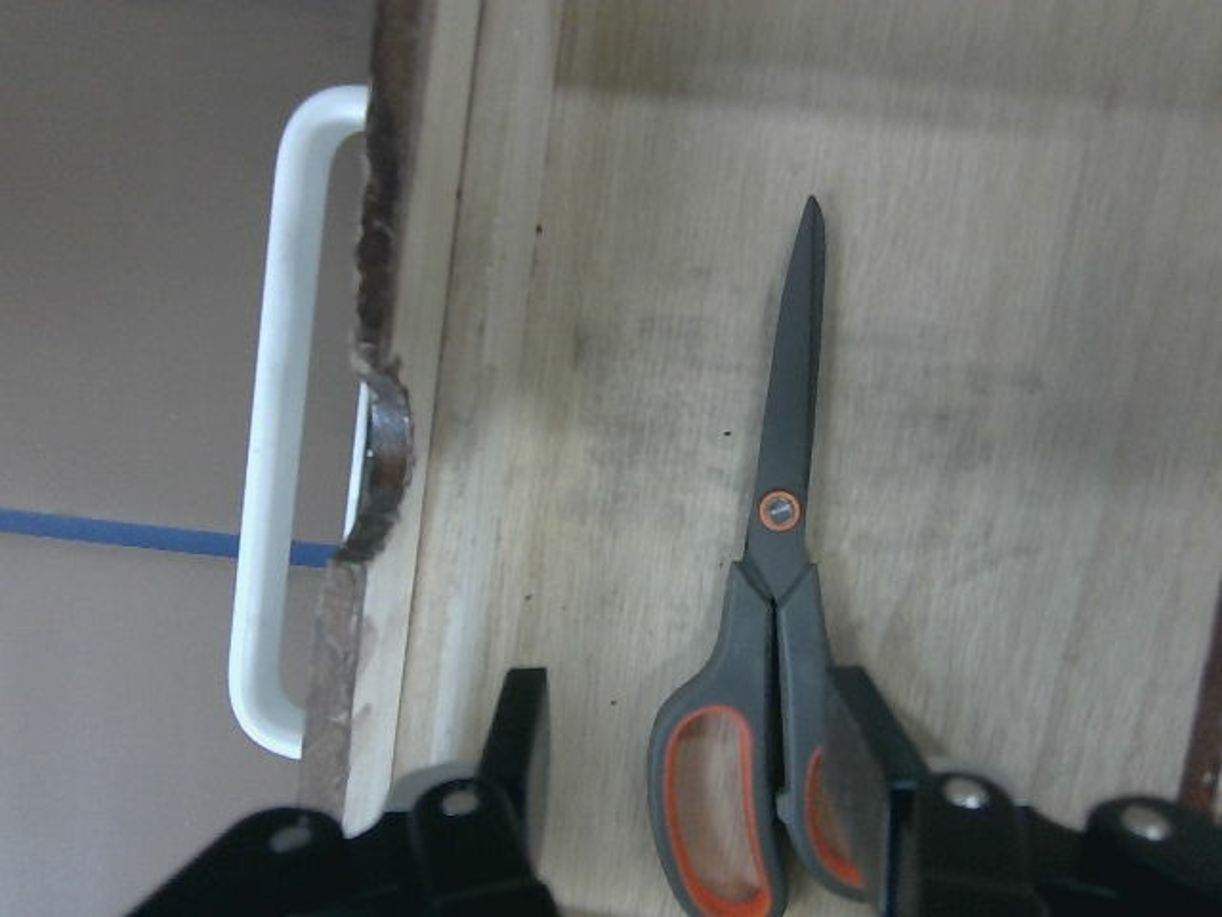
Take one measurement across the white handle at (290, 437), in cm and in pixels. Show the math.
Actual span ≈ 15.8 cm
Opposite edges: (259, 742), (326, 91)
Span in the image = √((326 − 259)² + (742 − 91)²) = 654 px
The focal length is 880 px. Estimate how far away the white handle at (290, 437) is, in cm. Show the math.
Distance = focal length × actual span ÷ span in the image = 880 × 15.8 ÷ 654 = 21.3 cm
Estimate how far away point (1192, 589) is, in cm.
22.1
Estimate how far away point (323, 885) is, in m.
0.096
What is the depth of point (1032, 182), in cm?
21.7
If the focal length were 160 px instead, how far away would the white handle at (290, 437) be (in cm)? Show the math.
Distance = focal length × actual span ÷ span in the image = 160 × 15.8 ÷ 654 = 3.9 cm
